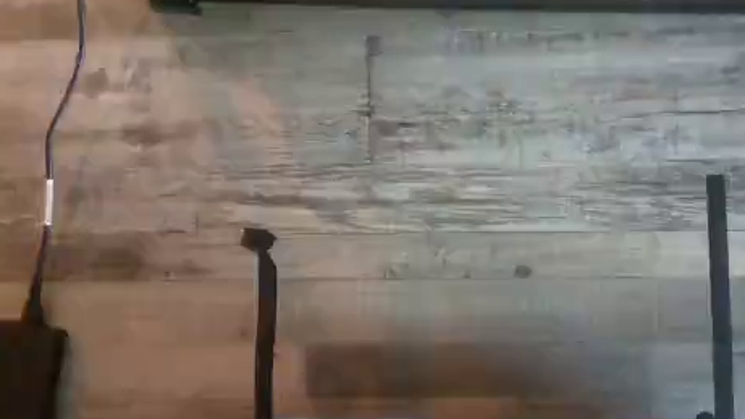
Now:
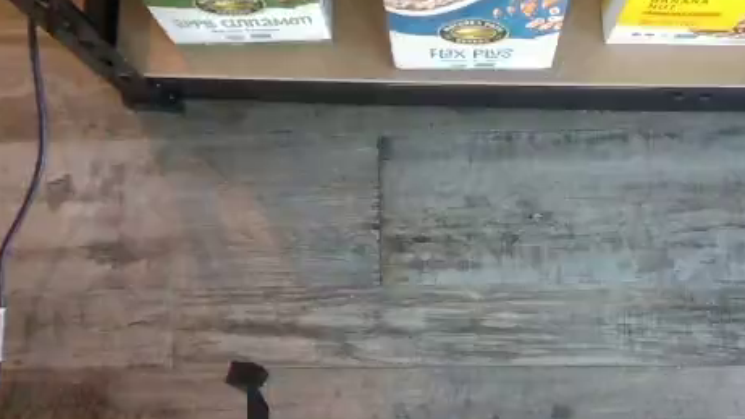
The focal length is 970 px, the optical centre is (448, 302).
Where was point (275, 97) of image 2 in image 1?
[279, 0]
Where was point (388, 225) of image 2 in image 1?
[376, 112]
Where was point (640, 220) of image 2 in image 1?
[591, 108]
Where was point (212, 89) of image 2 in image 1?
out of view
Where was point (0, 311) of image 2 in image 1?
[49, 183]
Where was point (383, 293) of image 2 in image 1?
[373, 170]
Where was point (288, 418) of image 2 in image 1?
[293, 275]
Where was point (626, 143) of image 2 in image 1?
[579, 41]
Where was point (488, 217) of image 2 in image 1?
[462, 106]
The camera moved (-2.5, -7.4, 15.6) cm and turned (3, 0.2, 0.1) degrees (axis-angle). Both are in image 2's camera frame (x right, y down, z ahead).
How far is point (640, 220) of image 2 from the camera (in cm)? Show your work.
Match in image 1: (591, 108)
Lens distortion: small
Without the rotation = (591, 108) rotated by (-3, -0.2, -0.1) degrees = (586, 160)
Disparity in y = 160 − 220 = -60 px
Pixels from centre = 160 − 302 = -142 px
Depth = (focal length × move down − pixels from centre × move ahead) ÷ disparity = (970 × (-7.4) − (-142) × 15.6) ÷ (-60) = (-7178 − (-2215.2)) ÷ (-60) = -4962.8 ÷ (-60) = 82.7 cm
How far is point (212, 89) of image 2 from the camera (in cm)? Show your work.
Match in image 1: out of view, so can't triangulate
Depth by eye ≈ 81.2 cm
